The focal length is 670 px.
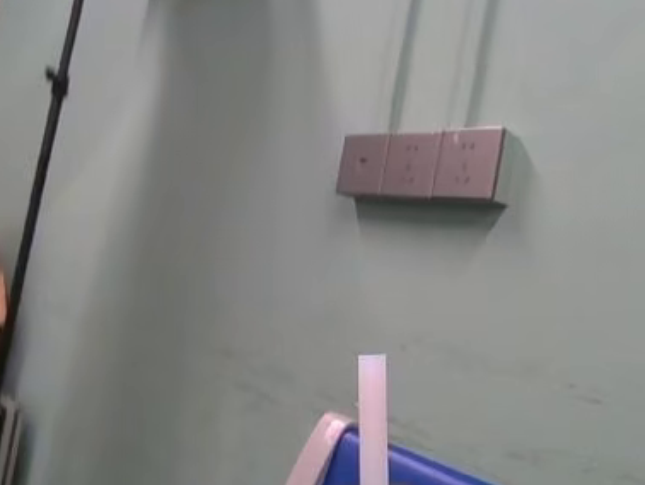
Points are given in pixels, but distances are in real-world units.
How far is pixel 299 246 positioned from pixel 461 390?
36.9 centimetres

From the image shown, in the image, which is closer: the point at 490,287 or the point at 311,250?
the point at 490,287

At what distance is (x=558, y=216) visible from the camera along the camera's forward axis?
2.468 ft

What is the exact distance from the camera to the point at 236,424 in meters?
1.103

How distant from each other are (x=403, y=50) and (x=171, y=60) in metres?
0.674

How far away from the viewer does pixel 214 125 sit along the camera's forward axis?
1.297 metres

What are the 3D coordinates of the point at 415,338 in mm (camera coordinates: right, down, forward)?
(121, 125, 868)

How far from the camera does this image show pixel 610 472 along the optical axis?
66.2 centimetres

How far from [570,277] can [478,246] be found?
127 millimetres

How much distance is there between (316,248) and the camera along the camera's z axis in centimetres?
103.4

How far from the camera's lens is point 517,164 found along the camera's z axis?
2.625 ft

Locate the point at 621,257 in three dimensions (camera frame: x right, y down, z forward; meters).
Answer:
(0.311, 0.015, 0.693)

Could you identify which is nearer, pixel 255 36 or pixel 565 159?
pixel 565 159

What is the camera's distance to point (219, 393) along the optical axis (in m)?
1.152

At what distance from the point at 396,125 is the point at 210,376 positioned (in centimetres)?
54.8

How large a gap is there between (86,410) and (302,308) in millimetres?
732

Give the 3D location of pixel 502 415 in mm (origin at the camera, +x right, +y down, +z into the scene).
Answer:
(206, 199, 760)

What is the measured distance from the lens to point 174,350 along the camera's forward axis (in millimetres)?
1272

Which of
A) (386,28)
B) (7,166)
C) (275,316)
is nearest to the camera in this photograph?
(386,28)

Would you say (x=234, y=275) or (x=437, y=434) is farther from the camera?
(x=234, y=275)

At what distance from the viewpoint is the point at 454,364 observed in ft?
2.683

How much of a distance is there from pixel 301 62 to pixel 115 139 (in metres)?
0.655

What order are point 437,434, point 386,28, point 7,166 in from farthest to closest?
point 7,166
point 386,28
point 437,434
